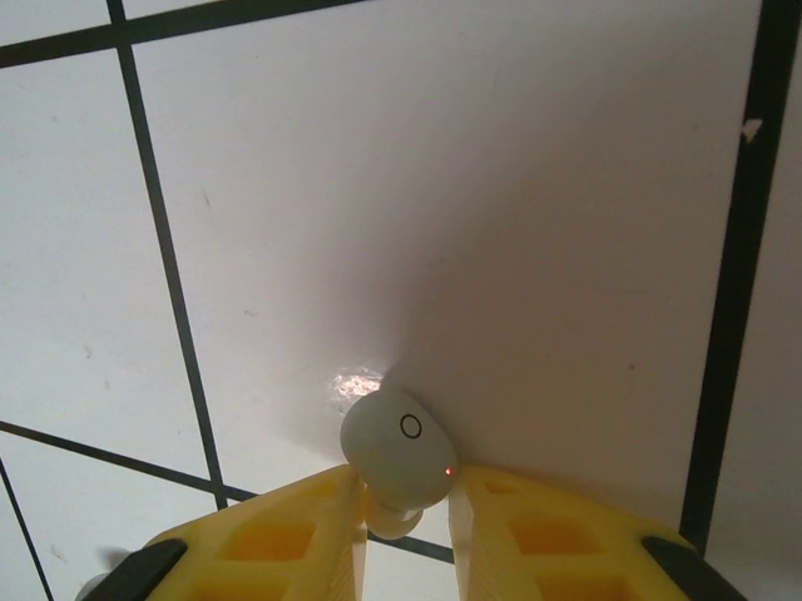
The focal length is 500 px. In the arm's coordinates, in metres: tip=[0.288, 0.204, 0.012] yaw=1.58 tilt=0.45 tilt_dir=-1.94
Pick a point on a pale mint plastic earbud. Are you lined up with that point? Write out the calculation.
Pale mint plastic earbud: pixel (399, 445)
Going straight down, the gripper lands at: (411, 488)
Offset right in the image: about 0.000 m
Offset up in the image: about 0.012 m
Image right, in the arm's axes = (cos(yaw), sin(yaw)) = (cos(1.58), sin(1.58)) = (-0.009, 1.000)
Image up, in the arm's axes = (-sin(yaw), cos(yaw)) = (-1.000, -0.009)
Move = offset right * image right + offset up * image up = 0.000 * (-0.009, 1.000) + 0.012 * (-1.000, -0.009) = (-0.012, 0.000) m
Goal = tip + move = (0.288, 0.204) + (-0.012, 0.000) = (0.276, 0.204) m
Distance to move = sqrt((-0.012)^2 + 0.000^2) = 0.012 m
Lined up (within 0.02 m)? 0.012 < 0.02, so yes
